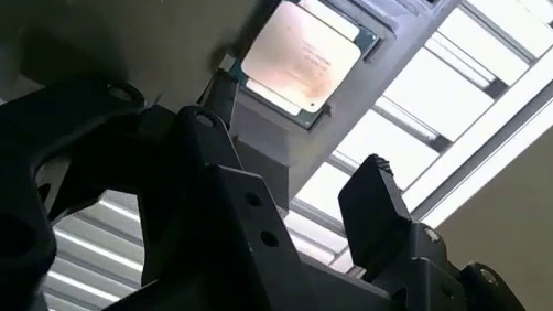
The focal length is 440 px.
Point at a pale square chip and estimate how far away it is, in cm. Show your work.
Pixel: (300, 59)
Edge pixels: (260, 32), (338, 85)
Apparent size = √((338 − 260)² + (85 − 32)²) = 94 px
Actual size ≈ 4.2 cm
Depth = focal length × actual size / apparent size = 440 × 4.2 / 94 = 19.7 cm
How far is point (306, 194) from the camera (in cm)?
25.6
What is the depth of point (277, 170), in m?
0.227
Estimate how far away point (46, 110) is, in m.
0.086
